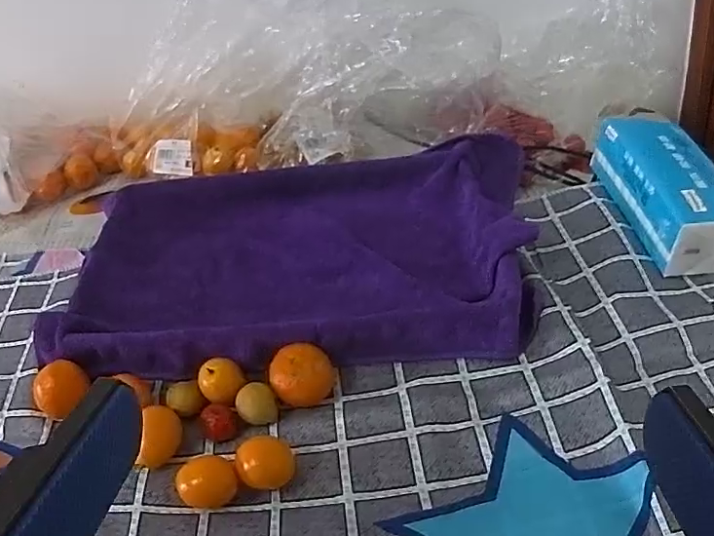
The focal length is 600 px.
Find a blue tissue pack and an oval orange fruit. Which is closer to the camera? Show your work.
Blue tissue pack: pixel (692, 222), depth ≈ 41.1 cm
Oval orange fruit: pixel (302, 371), depth ≈ 36.6 cm
Compare the depths: 36.6 < 41.1
Closer to the camera: oval orange fruit
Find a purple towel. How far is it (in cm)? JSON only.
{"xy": [383, 257], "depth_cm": 47.3}
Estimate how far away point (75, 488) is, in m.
0.08
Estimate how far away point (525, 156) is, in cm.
57.5
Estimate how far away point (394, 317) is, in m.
0.39
